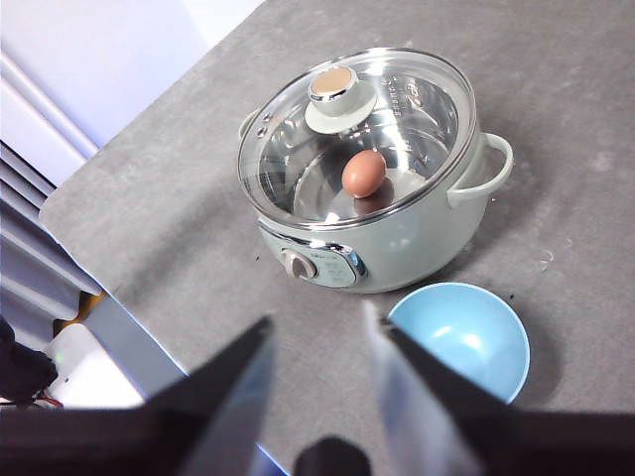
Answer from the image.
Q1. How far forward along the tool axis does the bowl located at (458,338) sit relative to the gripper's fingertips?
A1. 23.7 centimetres.

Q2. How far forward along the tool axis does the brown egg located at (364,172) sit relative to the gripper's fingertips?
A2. 34.8 centimetres.

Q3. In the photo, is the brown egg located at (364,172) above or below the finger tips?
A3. The brown egg located at (364,172) appears above the finger tips in the photo.

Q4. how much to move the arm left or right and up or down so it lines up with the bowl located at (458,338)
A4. You'd go 12.4 centimetres to the right and 16.6 centimetres down.

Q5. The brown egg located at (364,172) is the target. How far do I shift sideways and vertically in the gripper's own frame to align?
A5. The alignment correction needed for the brown egg located at (364,172) in the gripper's own frame is 4.2 centimetres to the right and 3.5 centimetres down.

